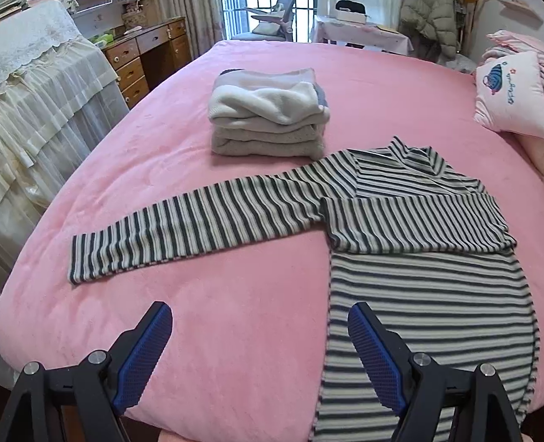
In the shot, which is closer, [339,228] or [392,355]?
[392,355]

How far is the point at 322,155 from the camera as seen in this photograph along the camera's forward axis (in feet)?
1.633

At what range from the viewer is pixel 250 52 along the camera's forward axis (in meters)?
1.065

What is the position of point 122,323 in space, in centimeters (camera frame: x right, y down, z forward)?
(-20.4, 13.8, 28.8)

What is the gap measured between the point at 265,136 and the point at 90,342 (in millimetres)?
468

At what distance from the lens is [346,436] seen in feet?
0.668

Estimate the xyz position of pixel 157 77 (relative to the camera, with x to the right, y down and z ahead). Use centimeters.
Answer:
(-97.4, -127.9, 183.3)

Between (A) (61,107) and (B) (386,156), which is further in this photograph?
(A) (61,107)

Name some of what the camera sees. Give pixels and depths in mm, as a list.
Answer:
- black-and-white striped turtleneck (425, 288): 319 mm
- pink bed (217, 351): 274 mm

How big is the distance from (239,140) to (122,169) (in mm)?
264

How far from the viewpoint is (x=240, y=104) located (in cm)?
43.4

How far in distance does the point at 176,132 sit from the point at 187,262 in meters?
0.373

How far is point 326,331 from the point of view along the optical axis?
0.290m

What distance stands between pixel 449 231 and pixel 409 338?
0.224 meters

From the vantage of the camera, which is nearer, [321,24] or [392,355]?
[392,355]

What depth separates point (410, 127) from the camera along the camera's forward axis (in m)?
0.619

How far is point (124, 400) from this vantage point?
0.056 m

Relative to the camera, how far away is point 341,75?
850 mm
